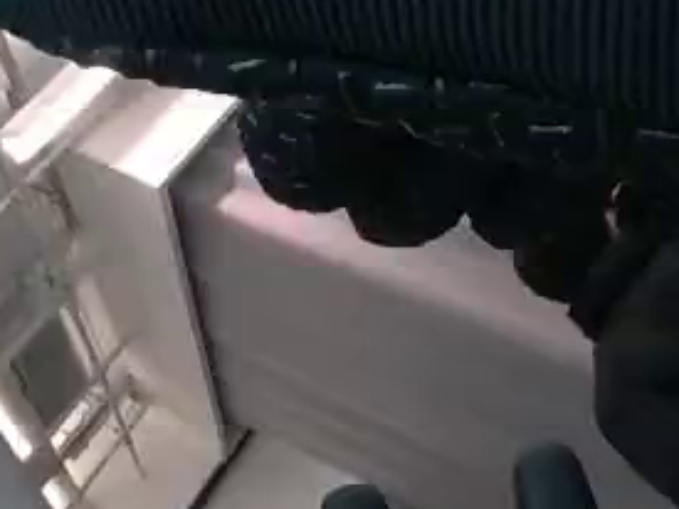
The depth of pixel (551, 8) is 5.7 cm.
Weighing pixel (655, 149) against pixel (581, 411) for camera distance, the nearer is pixel (655, 149).
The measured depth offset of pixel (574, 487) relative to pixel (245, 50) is 15.2 cm.
